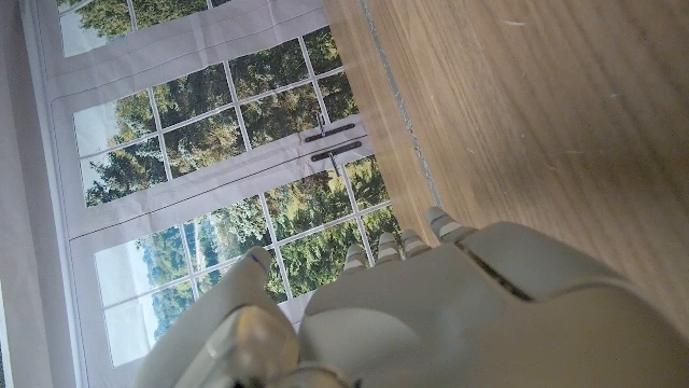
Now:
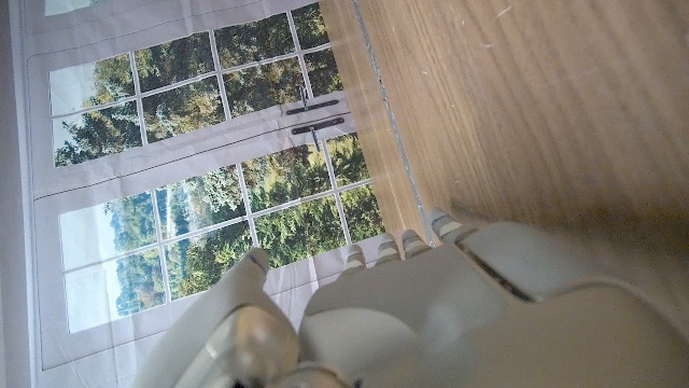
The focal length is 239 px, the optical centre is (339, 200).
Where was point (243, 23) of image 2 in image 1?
[256, 51]
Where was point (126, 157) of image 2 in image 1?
[153, 193]
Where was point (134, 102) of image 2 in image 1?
[156, 139]
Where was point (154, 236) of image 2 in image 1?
[185, 269]
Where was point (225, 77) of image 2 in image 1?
[243, 107]
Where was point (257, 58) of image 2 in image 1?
[273, 87]
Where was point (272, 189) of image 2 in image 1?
[296, 216]
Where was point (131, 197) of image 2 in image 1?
[161, 232]
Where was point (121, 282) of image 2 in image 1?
[157, 316]
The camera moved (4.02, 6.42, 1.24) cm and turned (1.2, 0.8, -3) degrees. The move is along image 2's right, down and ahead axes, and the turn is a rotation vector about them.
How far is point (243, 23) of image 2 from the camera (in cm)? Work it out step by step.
Match in image 1: (256, 51)
Lens distortion: small, but non-square pixels can throw off triangulation
Depth by eye ≈ 60.3 cm
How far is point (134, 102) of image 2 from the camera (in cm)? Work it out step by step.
Match in image 1: (156, 139)
Lens distortion: small, but non-square pixels can throw off triangulation
Depth by eye ≈ 56.9 cm
